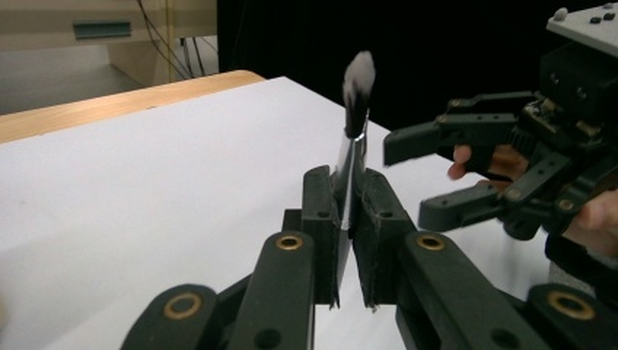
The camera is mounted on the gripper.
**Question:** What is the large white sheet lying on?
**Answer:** A wooden table

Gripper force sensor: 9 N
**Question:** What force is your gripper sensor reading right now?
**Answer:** My gripper force sensor is reading 9 N.

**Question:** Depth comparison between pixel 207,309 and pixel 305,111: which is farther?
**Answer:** pixel 305,111

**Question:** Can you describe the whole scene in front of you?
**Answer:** My black gripper jaws are holding a brush with soft bristles upright above a white surface with a wooden edge. On the right, a person's hand is behind another black gripper with its fingers open. The background has a dark black area and, at the upper left, a beige panel with some cables.

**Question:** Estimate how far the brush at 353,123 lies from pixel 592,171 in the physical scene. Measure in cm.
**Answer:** 16.9

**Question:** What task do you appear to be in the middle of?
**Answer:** Gripping or handing over an item

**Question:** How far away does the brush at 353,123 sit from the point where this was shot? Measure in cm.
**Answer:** 7.6

